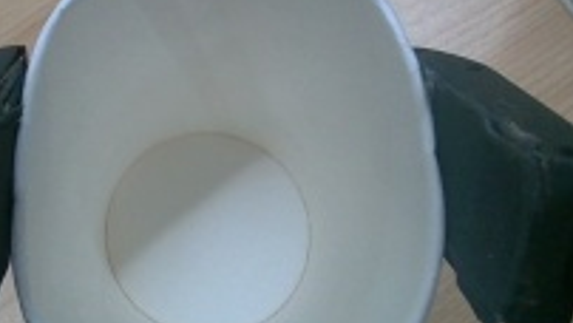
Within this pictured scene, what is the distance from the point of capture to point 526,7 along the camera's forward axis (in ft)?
0.683

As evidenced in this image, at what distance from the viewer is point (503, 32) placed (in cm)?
20.5

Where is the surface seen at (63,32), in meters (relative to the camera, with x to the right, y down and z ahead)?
(-0.035, -0.020, 0.092)

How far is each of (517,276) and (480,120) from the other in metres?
0.020

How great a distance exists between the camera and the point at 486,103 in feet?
0.293

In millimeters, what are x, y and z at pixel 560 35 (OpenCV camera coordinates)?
(84, -40, 205)

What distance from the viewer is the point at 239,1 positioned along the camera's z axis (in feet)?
0.366

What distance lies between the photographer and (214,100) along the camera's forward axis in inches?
5.57

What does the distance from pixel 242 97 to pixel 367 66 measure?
0.040 metres

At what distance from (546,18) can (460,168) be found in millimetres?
136

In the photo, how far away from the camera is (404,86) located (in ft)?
0.332

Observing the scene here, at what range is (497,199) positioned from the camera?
8.5 cm

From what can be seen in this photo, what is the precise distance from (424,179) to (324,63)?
0.031m

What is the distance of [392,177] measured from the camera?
4.14 inches
